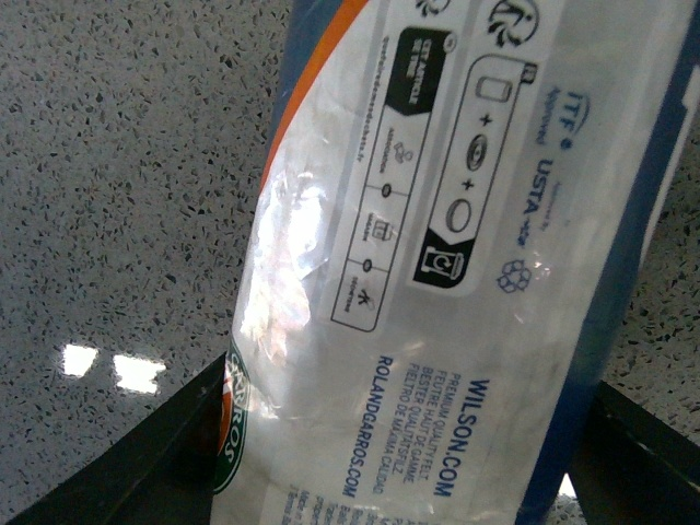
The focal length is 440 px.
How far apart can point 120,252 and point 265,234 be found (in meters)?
0.102

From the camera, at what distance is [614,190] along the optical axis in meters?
0.061

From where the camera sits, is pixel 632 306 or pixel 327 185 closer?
pixel 327 185

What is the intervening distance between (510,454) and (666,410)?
0.079m

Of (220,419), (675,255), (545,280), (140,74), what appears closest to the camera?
(545,280)

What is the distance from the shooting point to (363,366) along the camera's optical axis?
0.068 m

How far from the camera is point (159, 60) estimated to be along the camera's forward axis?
0.137 meters

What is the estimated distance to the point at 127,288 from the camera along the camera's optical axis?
0.153 m

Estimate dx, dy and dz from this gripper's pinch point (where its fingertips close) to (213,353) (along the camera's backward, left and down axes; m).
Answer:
(-0.048, 0.055, 0.007)

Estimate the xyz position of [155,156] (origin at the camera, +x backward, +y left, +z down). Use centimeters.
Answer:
(-14.3, 6.4, -3.7)

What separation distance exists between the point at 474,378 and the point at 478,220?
0.024m

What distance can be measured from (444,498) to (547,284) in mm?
38

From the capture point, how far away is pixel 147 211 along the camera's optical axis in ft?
0.480

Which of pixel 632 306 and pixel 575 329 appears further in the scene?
pixel 632 306

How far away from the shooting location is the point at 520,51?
58 millimetres

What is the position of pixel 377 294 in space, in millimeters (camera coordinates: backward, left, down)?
(-66, -4, 4)

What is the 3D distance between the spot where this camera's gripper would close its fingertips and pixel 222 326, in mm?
68

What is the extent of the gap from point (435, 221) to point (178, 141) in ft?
0.355

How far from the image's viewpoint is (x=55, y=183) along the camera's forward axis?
15.3 centimetres

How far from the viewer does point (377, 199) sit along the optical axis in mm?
64

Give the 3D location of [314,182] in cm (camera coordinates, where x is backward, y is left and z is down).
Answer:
(-6.7, 0.6, -1.3)

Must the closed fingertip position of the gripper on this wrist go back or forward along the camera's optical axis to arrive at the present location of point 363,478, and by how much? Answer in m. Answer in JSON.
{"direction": "back", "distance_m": 0.030}

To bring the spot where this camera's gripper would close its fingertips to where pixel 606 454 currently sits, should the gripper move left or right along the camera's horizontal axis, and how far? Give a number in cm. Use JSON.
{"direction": "right", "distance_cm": 3.8}

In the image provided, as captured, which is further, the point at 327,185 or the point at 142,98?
the point at 142,98

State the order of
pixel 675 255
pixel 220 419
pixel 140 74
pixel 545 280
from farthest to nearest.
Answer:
1. pixel 140 74
2. pixel 675 255
3. pixel 220 419
4. pixel 545 280

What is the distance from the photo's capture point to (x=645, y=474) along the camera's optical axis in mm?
68

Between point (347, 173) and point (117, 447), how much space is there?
0.056 meters
